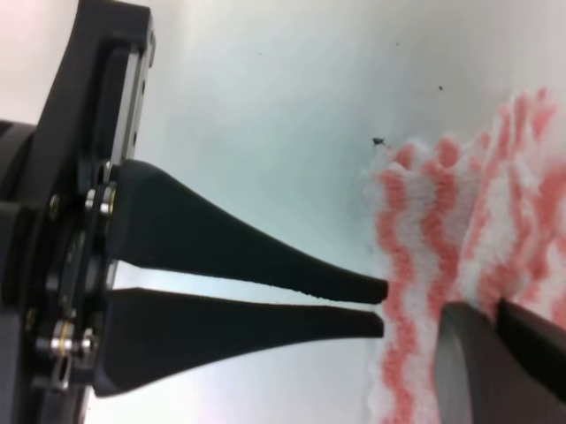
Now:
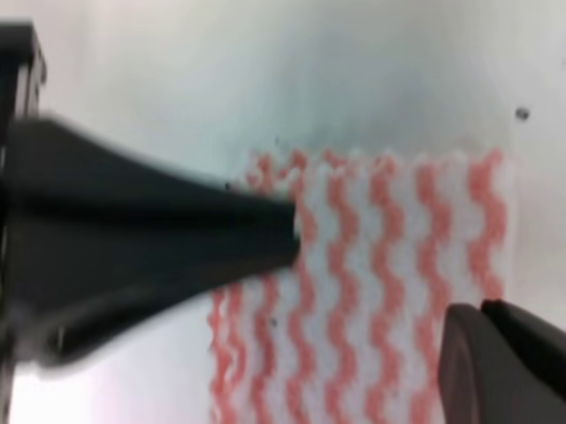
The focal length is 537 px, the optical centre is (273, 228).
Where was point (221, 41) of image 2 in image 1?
out of view
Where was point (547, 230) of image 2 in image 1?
out of view
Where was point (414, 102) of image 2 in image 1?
out of view
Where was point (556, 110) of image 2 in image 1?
out of view
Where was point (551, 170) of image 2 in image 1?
out of view
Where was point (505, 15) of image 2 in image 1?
out of view
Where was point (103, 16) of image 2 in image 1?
out of view
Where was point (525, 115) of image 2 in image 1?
out of view
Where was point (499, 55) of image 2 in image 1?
out of view
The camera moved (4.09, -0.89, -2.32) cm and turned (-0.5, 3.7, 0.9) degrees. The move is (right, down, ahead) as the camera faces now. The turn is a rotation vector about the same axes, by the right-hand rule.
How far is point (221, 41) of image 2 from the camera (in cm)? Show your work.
Match in image 1: out of view, so can't triangulate
Estimated depth ≈ 19.4 cm
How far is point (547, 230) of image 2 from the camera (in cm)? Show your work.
Match in image 1: out of view, so can't triangulate
Estimated depth ≈ 15.5 cm
